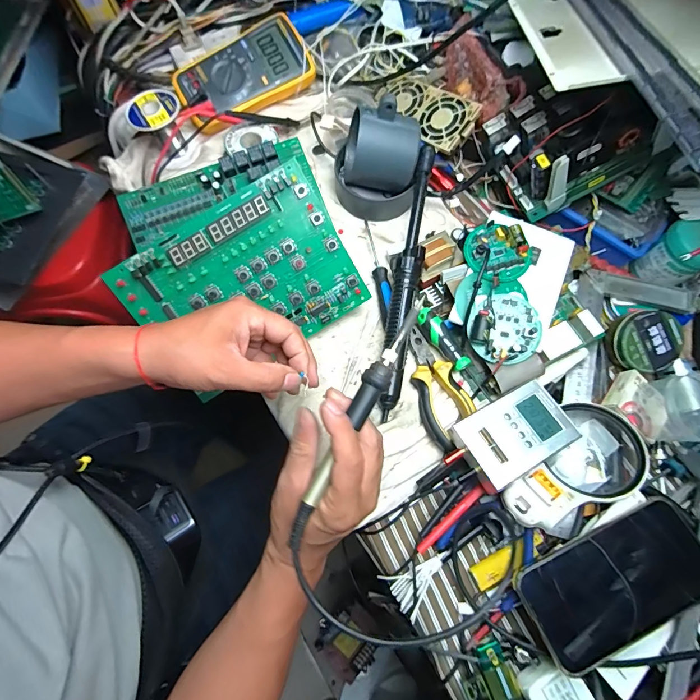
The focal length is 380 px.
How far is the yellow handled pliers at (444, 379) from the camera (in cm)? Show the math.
Edge pixels: (415, 327), (446, 454)
Real size across the line of sight ≈ 13.8 cm
Size in the image = sqrt((446 - 415)^2 + (454 - 327)^2) = 131 px
Distance from the camera = focal length * real size / size in the image = 380 * 13.8 / 131 = 40.0 cm
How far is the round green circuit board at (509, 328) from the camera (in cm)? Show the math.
Edge pixels: (467, 329), (542, 329)
Real size across the line of sight ≈ 7.7 cm
Size in the image = 542 - 467 = 75 px
Distance from the camera = focal length * real size / size in the image = 380 * 7.7 / 75 = 39.0 cm
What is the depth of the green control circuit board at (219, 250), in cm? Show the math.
Edge pixels: (102, 279), (362, 279)
Real size across the line of sight ≈ 26.9 cm
Size in the image = 362 - 102 = 260 px
Distance from the camera = focal length * real size / size in the image = 380 * 26.9 / 260 = 39.3 cm
